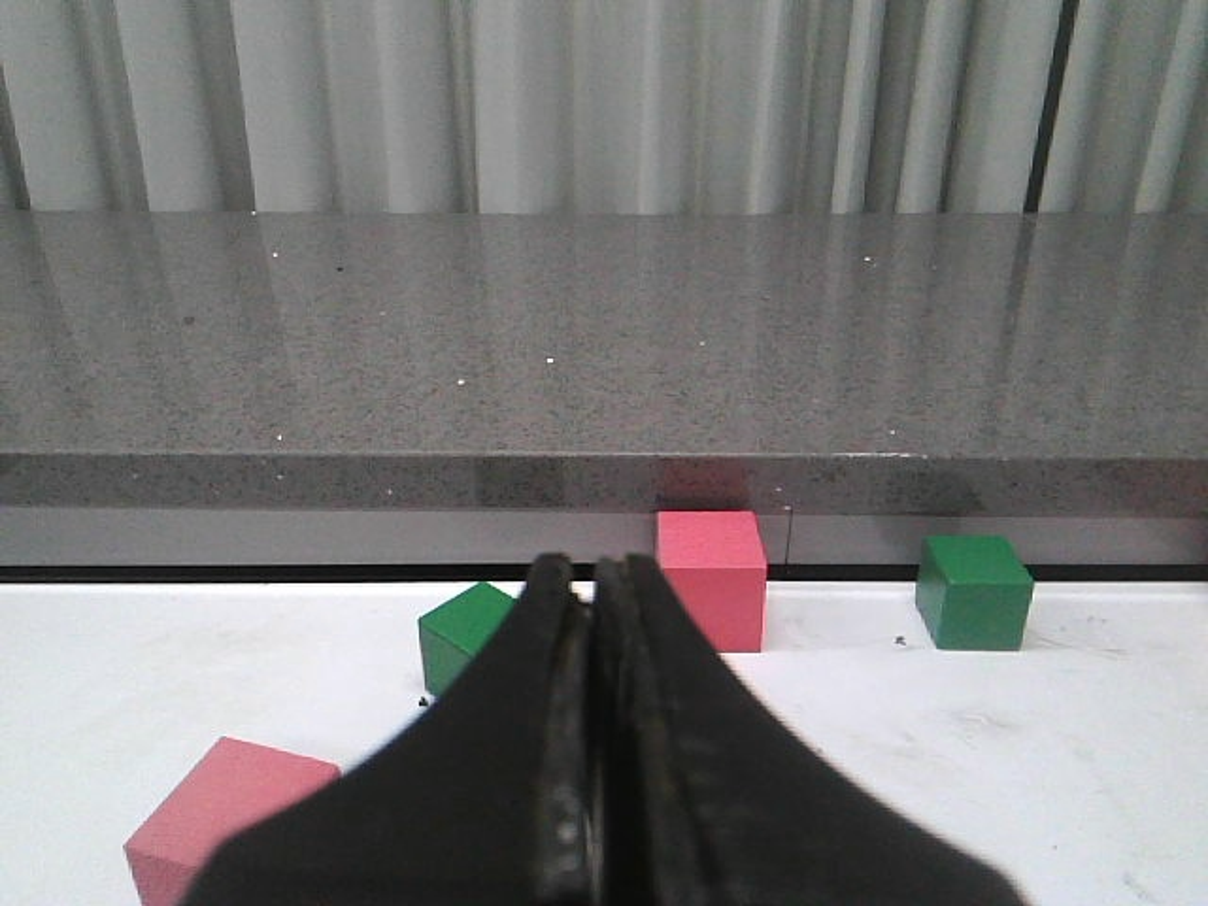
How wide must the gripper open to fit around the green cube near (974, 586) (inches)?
2.6 in
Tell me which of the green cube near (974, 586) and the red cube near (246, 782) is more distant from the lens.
the green cube
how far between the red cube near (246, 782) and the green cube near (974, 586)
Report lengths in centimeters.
38.4 cm
